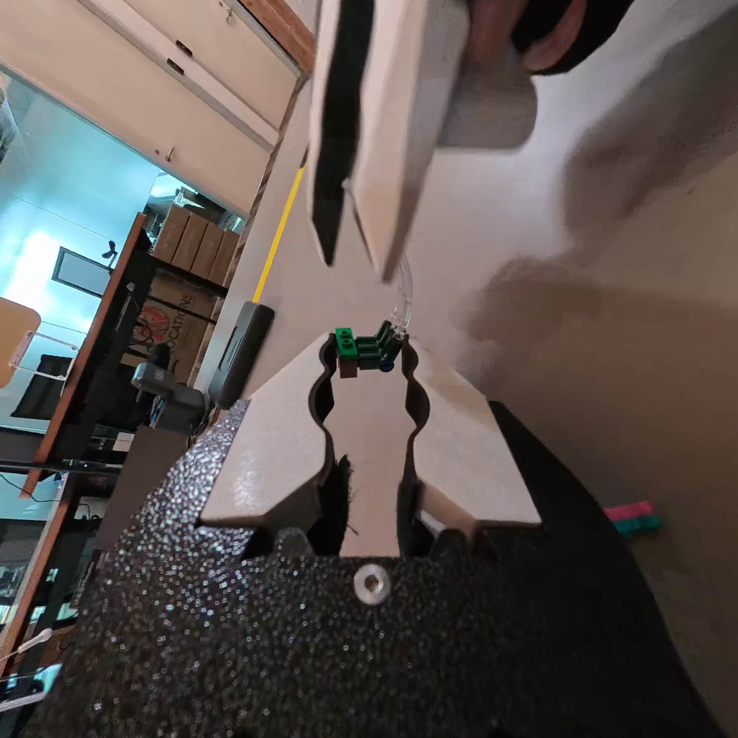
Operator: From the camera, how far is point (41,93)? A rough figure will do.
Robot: 262 cm
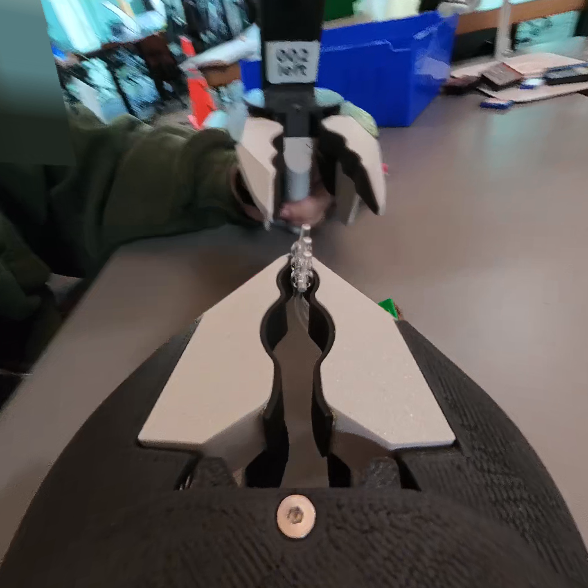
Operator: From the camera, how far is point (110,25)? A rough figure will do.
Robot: 465 cm
